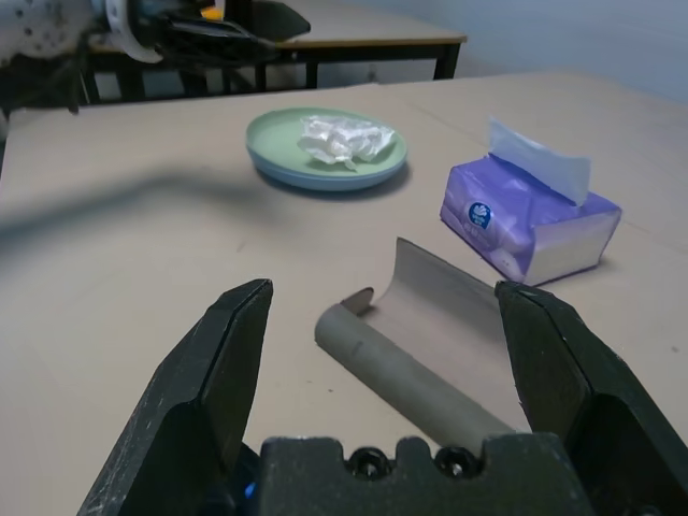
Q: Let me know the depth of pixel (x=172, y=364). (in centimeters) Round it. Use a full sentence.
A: The camera sees pixel (x=172, y=364) at a depth of 8cm.
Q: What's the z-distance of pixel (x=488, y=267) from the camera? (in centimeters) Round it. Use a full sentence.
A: The photo places pixel (x=488, y=267) at a depth of 37cm.
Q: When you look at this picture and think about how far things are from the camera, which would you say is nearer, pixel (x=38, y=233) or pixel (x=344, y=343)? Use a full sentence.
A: Measured from the camera, the closer of pixel (x=38, y=233) and pixel (x=344, y=343) is pixel (x=344, y=343).
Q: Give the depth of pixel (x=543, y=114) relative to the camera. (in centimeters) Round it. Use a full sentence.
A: The estimated depth of pixel (x=543, y=114) from the camera is 76cm.
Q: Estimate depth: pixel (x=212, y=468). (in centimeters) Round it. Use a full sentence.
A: The estimated depth of pixel (x=212, y=468) from the camera is 9cm.
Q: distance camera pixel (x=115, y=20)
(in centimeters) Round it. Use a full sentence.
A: The depth of pixel (x=115, y=20) is 31cm.
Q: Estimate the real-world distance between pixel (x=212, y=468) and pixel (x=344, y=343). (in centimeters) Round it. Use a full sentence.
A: The distance of pixel (x=212, y=468) from pixel (x=344, y=343) is about 18cm.
